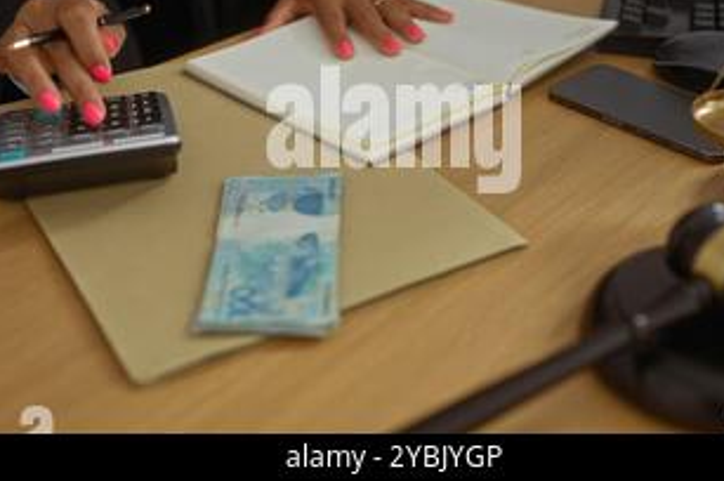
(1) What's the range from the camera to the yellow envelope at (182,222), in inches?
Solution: approximately 31.5 inches
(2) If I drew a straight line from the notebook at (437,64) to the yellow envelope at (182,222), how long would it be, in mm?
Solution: approximately 251 millimeters
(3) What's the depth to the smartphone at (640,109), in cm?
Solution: approximately 92.2 centimeters
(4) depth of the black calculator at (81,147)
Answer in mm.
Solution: approximately 826 millimeters
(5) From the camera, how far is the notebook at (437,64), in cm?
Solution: approximately 96.4 centimeters
